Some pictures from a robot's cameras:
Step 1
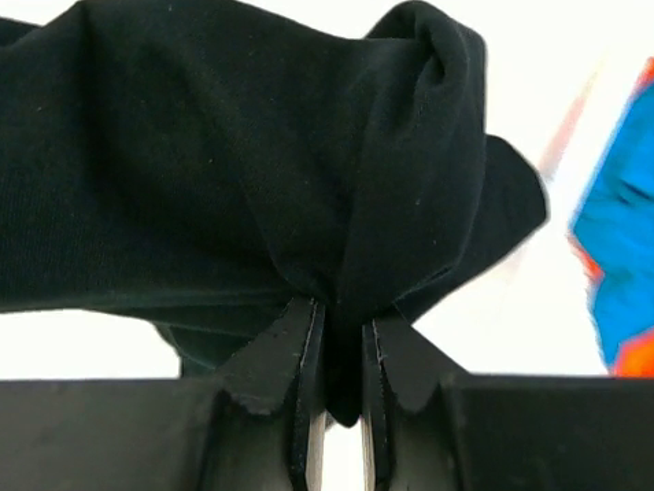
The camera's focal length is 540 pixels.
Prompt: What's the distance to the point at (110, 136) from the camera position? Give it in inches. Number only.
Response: 5.8

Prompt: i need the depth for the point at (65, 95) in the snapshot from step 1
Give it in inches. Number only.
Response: 5.7

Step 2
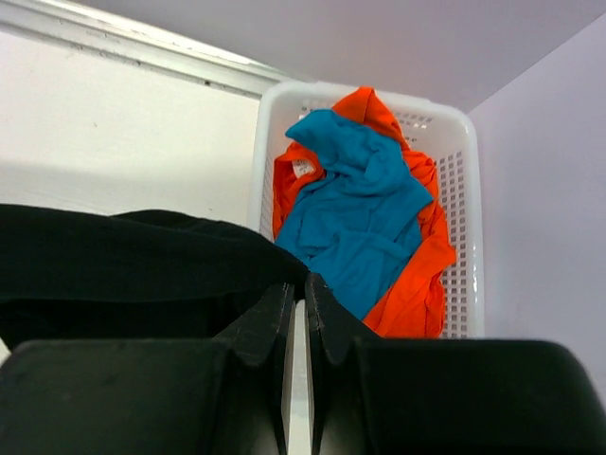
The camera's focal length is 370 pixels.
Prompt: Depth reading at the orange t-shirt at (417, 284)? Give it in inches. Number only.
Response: 18.0

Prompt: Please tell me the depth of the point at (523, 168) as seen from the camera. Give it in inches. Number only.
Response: 15.9

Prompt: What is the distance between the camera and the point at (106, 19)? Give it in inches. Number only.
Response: 19.0

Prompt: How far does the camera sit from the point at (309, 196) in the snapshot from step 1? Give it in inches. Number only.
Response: 5.1

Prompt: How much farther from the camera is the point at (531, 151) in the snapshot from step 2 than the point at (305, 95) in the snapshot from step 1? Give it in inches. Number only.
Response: 10.1

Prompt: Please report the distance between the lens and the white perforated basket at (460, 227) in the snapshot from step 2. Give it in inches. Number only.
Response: 17.7

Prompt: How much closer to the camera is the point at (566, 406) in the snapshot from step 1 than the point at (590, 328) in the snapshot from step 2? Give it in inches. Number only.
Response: 10.5

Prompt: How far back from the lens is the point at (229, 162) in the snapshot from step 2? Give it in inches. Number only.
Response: 19.4

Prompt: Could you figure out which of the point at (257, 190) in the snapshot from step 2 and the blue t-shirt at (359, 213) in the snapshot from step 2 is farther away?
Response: blue t-shirt at (359, 213) in the snapshot from step 2

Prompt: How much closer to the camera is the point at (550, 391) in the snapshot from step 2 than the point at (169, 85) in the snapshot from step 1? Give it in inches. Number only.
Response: 4.4

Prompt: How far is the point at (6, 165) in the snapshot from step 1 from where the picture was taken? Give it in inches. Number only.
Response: 5.6

